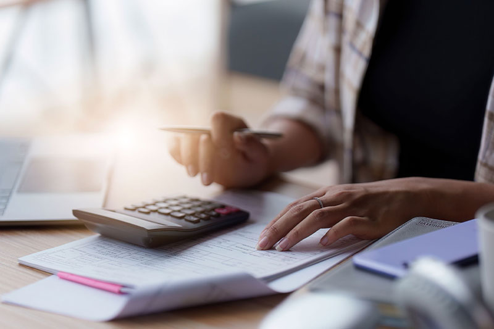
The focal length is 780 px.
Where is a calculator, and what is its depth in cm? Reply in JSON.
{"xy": [161, 220], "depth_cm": 71.5}
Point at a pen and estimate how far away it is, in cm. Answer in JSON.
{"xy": [209, 131], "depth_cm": 91.4}
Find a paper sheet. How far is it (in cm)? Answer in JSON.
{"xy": [189, 252], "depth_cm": 68.4}
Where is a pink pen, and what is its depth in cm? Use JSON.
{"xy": [94, 283], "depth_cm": 61.3}
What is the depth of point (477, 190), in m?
0.757
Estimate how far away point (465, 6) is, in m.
0.974
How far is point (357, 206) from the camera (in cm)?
72.5
